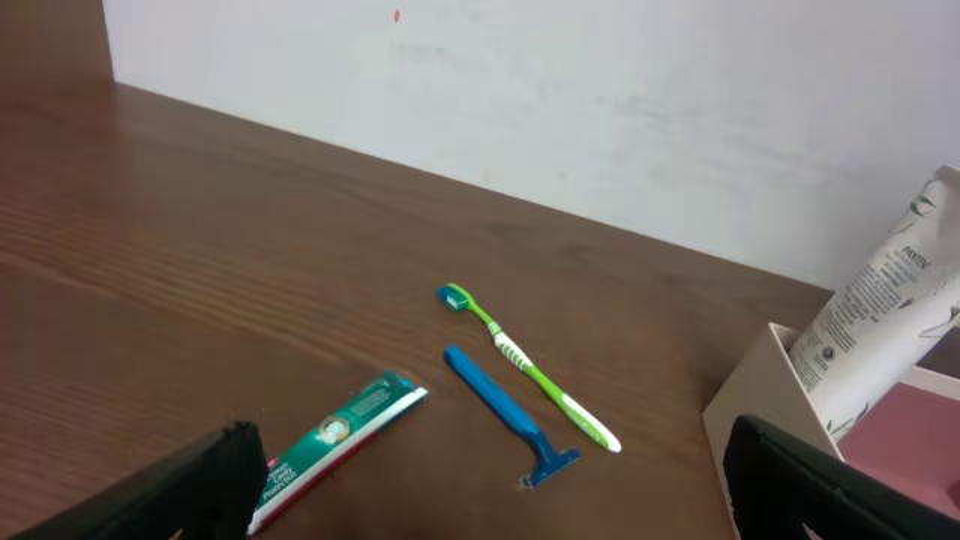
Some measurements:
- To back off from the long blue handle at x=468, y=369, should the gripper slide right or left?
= right
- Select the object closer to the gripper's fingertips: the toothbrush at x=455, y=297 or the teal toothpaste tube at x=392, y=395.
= teal toothpaste tube
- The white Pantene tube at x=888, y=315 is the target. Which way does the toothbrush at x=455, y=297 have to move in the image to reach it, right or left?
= right
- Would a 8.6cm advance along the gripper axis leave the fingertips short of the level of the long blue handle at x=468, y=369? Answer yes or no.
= yes
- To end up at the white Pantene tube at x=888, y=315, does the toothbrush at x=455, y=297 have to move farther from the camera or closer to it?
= closer
